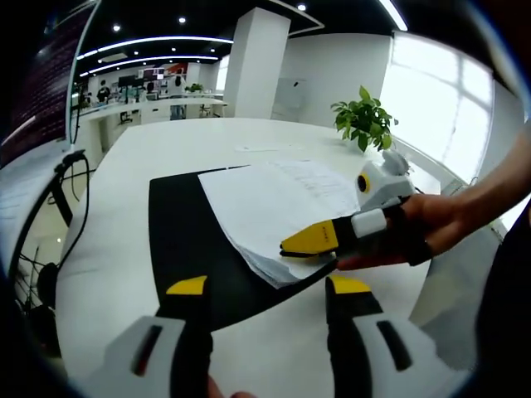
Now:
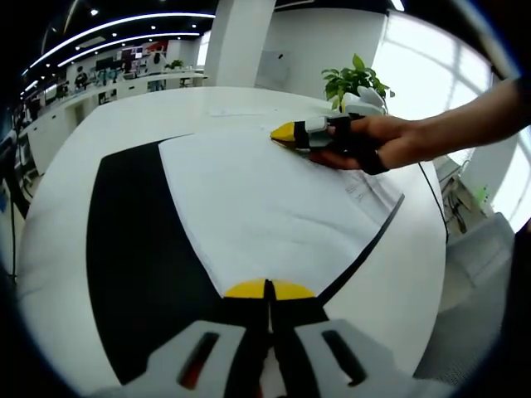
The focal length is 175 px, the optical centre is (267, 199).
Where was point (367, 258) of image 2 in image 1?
hidden
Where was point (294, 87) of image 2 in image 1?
[309, 115]
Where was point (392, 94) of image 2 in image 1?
[396, 122]
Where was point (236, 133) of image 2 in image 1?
[258, 170]
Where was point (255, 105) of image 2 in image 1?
[273, 141]
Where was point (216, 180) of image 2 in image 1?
[246, 206]
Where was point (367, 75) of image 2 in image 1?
[373, 106]
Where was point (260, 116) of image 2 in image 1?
[276, 152]
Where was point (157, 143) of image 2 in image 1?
[196, 174]
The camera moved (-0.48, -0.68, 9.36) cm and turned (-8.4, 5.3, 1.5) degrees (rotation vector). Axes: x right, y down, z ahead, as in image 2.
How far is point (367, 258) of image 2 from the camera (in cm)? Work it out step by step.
In image 1: hidden, so can't triangulate
Estimated depth ≈ 15.9 cm
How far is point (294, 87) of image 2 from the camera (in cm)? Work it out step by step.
In image 1: (309, 115)
Lens distortion: too large to triangulate
Estimated depth ≈ 257.1 cm
